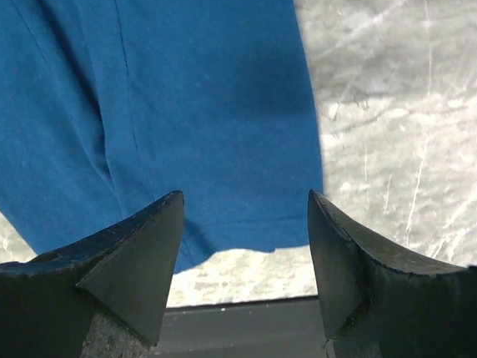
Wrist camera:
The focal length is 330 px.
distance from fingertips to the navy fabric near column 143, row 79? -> ~94 millimetres
